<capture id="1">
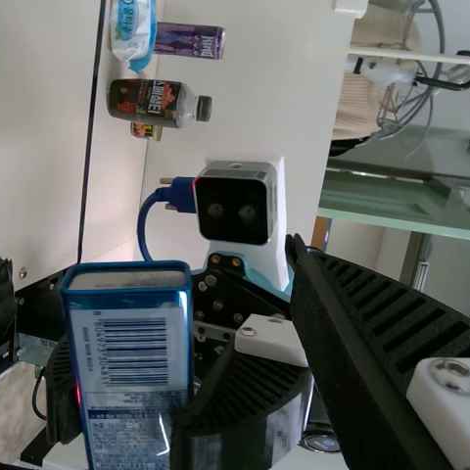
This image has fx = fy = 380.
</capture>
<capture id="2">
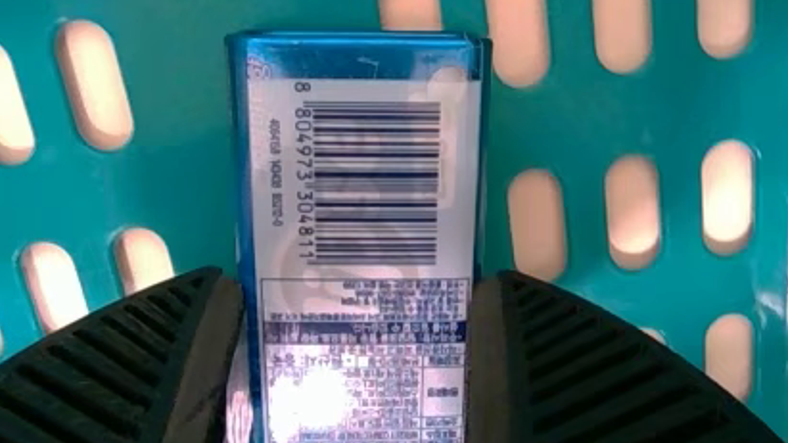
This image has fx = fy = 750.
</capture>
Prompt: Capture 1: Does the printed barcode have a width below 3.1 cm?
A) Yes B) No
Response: A) Yes

